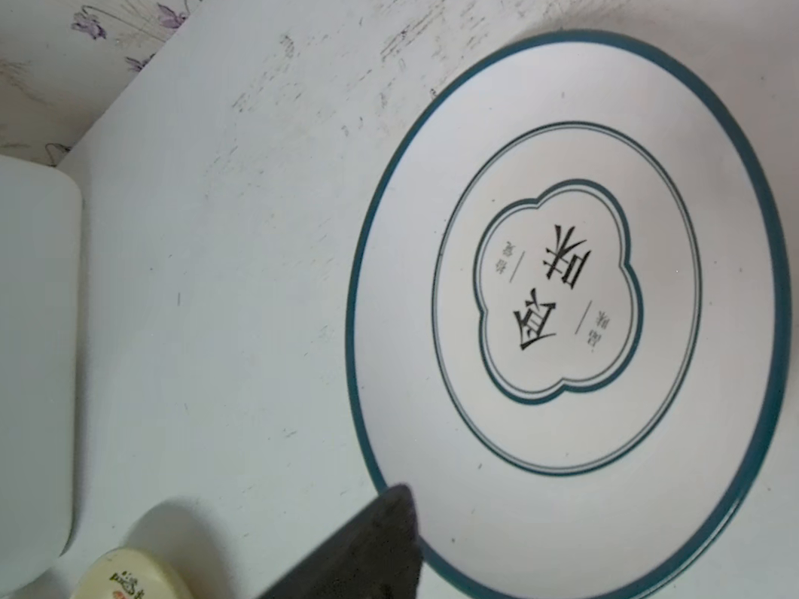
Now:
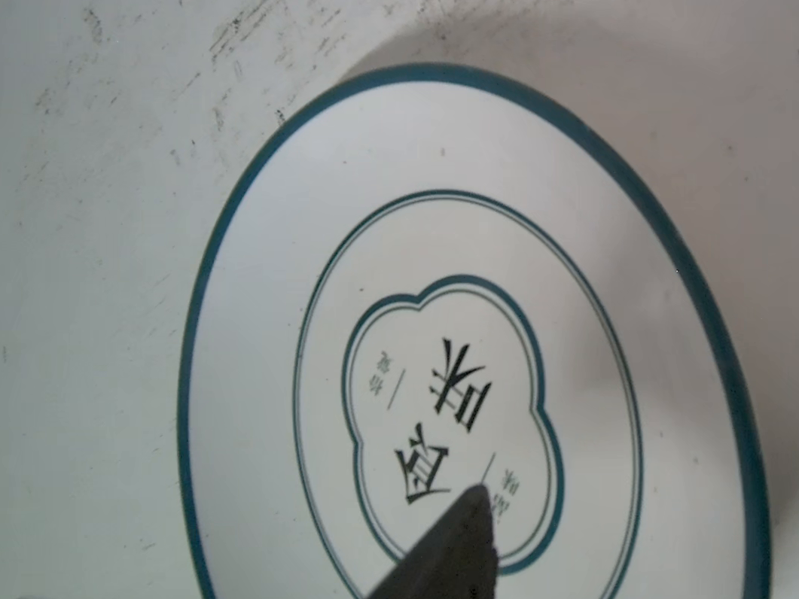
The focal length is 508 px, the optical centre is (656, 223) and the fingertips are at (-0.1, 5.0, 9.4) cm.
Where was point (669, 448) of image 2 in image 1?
[721, 270]
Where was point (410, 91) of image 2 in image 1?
[543, 52]
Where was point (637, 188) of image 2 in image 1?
[706, 93]
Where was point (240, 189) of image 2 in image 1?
[407, 139]
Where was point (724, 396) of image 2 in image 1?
[762, 216]
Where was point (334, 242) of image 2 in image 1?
[474, 169]
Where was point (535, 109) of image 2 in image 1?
[636, 51]
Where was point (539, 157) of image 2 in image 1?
[635, 87]
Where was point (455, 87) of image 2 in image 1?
[578, 44]
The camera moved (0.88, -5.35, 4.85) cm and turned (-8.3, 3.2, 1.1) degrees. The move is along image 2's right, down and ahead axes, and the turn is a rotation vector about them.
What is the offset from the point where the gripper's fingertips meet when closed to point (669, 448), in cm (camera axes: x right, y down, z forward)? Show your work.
In image 1: (721, 270)
Lens distortion: small
Corrected for the turn = (721, 270) rotated by (8.3, -3.2, -1.1) degrees = (692, 195)
Shift in y = 195 - 448 = -253 px
Pixels from centre = 195 - 223 = -28 px
Depth = (focal length · move down - pixels from centre · move ahead) / shift = (508 · (-5.35) - (-28) · 4.85) / (-253) = (-2717.8 - (-135.8)) / (-253) = -2582 / (-253) = 10.2 cm
Right of the camera ≈ 0.3 cm
Down from the camera ≈ 4.2 cm
Offset = (right, down, depth) - fingertips = (0.3, 4.2, 10.2) - (-0.1, 5.0, 9.4) = (0.4, -0.8, 0.8) cm
Between the fingers? maybe
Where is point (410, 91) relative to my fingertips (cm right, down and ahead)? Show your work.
In image 1: (543, 52)
Lens distortion: small
Corrected for the turn = (543, 52) rotated by (8.3, -3.2, -1.1) degrees = (500, -35)
Shift in y = -35 - 91 = -126 px
Pixels from centre = -35 - 223 = -258 px
Depth = (focal length · move down - pixels from centre · move ahead) / shift = (508 · (-5.35) - (-258) · 4.85) / (-126) = (-2717.8 - (-1251.3)) / (-126) = -1466.5 / (-126) = 11.6 cm
Right of the camera = (x - centre x) · depth / focal length = (410 - 656) · 11.6 / 508 = -5.6 cm
Down from the camera = (y - centre y) · depth / focal length = (91 - 223) · 11.6 / 508 = -3.0 cm
Offset = (right, down, depth) - fingertips = (-5.6, -3.0, 11.6) - (-0.1, 5.0, 9.4) = (-5.5, -8.0, 2.2) cm
Between the fingers? no
